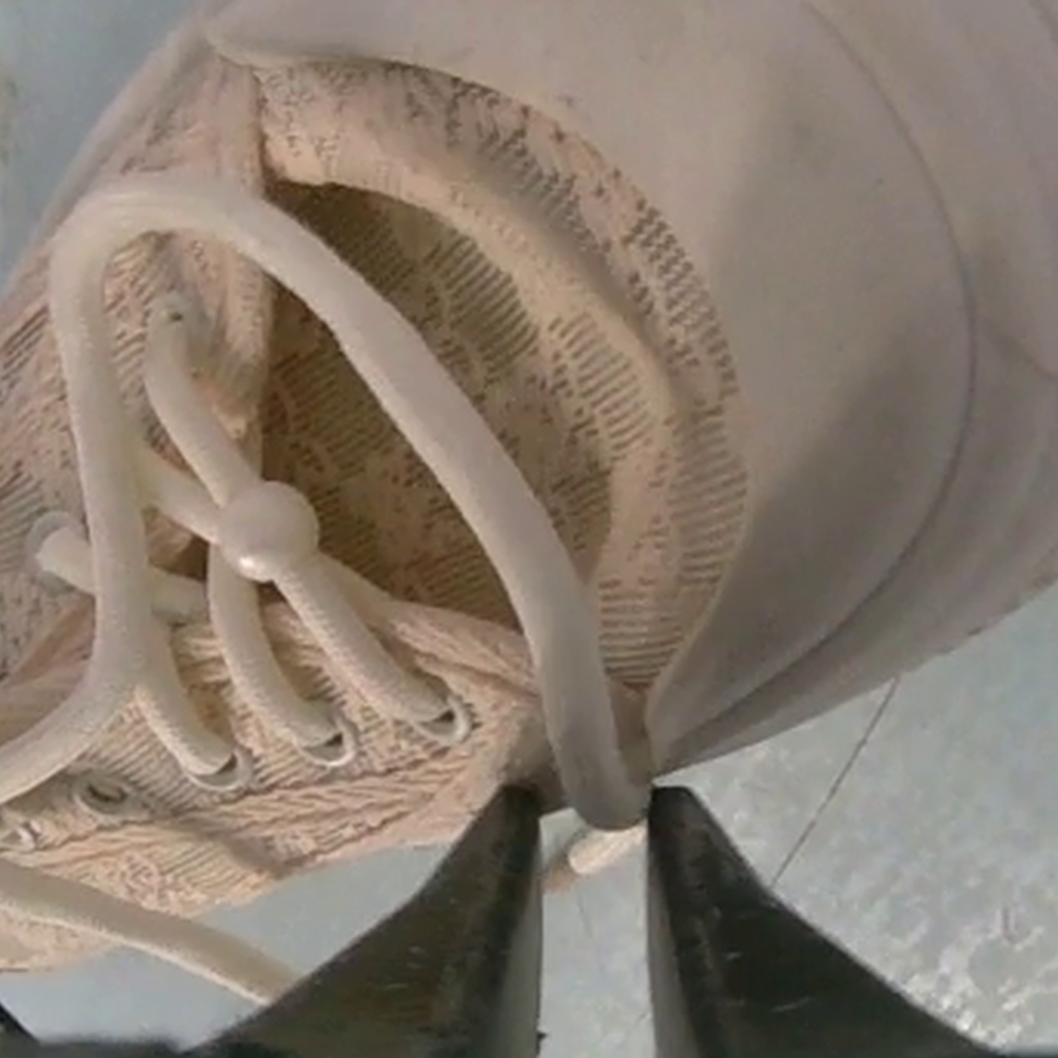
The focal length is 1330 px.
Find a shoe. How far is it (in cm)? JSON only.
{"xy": [646, 291], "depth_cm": 10.3}
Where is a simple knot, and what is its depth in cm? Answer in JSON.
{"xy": [272, 532], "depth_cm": 12.9}
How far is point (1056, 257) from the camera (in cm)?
9.2
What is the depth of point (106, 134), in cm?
13.3
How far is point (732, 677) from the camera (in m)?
0.117
